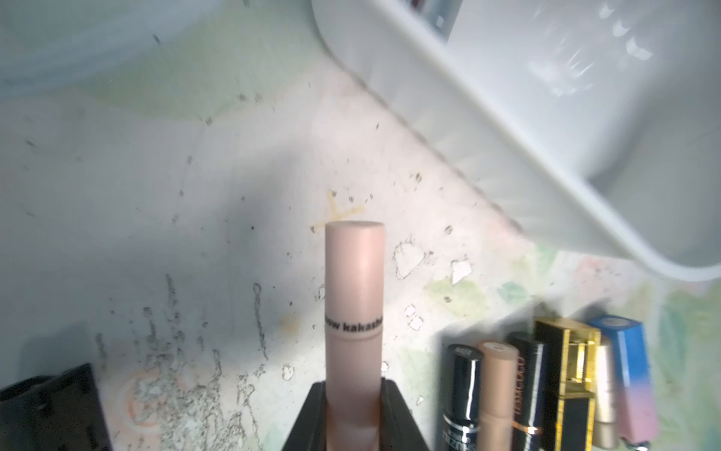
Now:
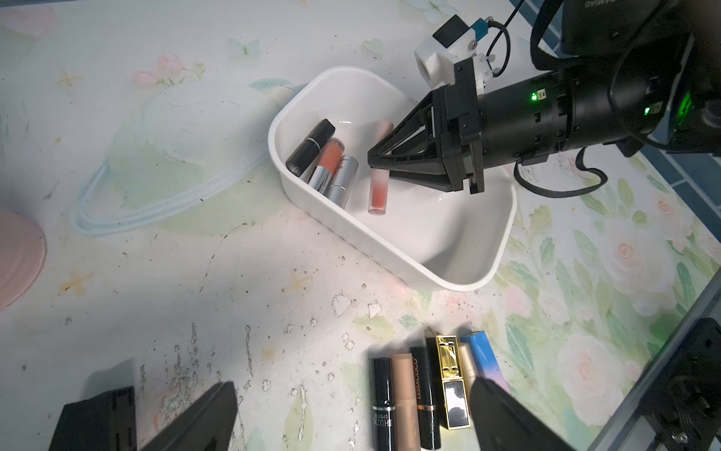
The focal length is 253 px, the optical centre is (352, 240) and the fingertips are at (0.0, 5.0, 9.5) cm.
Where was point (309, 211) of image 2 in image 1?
[367, 77]
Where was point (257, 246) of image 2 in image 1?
[267, 144]
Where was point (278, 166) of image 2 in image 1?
out of view
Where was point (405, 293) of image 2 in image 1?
[514, 246]
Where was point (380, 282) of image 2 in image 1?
[476, 225]
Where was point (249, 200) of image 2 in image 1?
[249, 46]
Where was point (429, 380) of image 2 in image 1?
[537, 391]
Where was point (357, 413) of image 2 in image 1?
[418, 415]
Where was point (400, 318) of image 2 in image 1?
[500, 286]
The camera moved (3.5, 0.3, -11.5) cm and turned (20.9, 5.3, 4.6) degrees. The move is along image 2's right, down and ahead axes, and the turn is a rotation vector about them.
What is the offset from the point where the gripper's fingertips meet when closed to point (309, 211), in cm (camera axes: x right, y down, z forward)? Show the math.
In image 1: (367, 77)
Lens distortion: small
Without the rotation = (367, 77) rotated by (-20.9, -5.3, -4.6) degrees = (335, 187)
Disparity in x = 335 - 309 = 26 px
Pixels from centre = 335 - 352 = -17 px
Depth = (focal length · move right - pixels from centre · move ahead) / disparity = (253 · 3.5 - (-17) · (-11.5)) / 26 = (885.5 - 195.5) / 26 = 690 / 26 = 26.5 cm
Right of the camera = (x - centre x) · depth / focal length = (309 - 352) · 26.5 / 253 = -4.5 cm
Down from the camera = (y - centre y) · depth / focal length = (211 - 240) · 26.5 / 253 = -3.0 cm
From the fingertips = (right, down, depth) - fingertips = (-4.5, -3.0, 26.5) - (0.0, 5.0, 9.5) = (-4.5, -8.0, 17.0) cm
Between the fingers? no
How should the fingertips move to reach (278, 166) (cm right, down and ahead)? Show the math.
In image 1: out of view, so can't triangulate
Depth ≈ 22.2 cm
Right of the camera ≈ -6.5 cm
Down from the camera ≈ -6.1 cm
From the fingertips = (right, down, depth) - fingertips = (-6.5, -6.1, 22.2) - (0.0, 5.0, 9.5) = (-6.5, -11.1, 12.7) cm
Between the fingers? no
